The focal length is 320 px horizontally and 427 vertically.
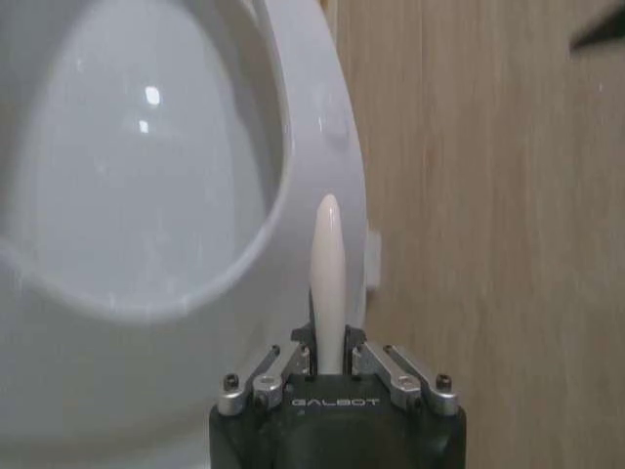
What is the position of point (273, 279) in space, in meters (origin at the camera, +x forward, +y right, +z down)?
(0.248, -0.031, 0.025)

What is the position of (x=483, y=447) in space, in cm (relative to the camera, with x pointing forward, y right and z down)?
(48.1, 26.1, 24.0)

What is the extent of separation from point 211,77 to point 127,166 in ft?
0.357

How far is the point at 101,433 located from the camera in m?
0.213

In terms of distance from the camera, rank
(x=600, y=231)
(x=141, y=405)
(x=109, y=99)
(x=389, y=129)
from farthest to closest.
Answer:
(x=389, y=129), (x=600, y=231), (x=109, y=99), (x=141, y=405)

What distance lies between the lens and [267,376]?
0.423ft

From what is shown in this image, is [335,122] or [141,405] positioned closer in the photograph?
[141,405]

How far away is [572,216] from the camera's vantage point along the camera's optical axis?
1.356 ft

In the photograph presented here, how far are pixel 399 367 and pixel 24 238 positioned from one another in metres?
0.251

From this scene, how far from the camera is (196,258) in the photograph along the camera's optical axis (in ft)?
0.932

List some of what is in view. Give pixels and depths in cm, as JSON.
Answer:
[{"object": "thin white toilet brush", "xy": [326, 283], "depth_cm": 17.7}]

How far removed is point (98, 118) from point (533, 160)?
533 millimetres

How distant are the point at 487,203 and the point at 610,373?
221 millimetres

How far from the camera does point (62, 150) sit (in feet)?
0.802

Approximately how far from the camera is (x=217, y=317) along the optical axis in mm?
225

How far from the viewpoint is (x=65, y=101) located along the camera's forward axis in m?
0.252

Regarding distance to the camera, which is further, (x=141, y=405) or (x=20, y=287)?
(x=141, y=405)

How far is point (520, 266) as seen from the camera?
18.06 inches
